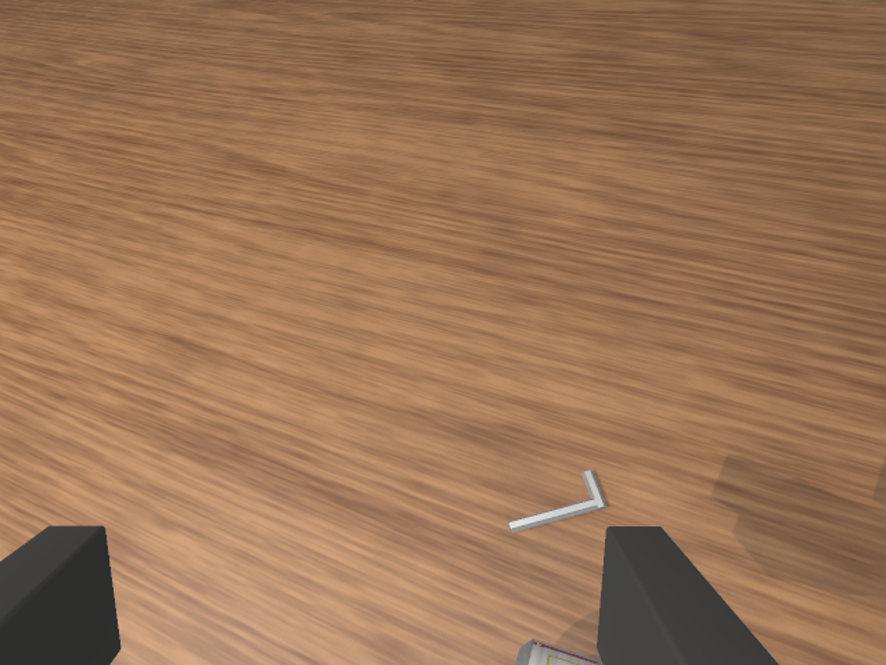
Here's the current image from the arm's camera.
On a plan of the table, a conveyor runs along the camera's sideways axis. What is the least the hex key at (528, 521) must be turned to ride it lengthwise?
Around 13°
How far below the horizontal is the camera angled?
Around 55°
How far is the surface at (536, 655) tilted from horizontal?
Around 58°
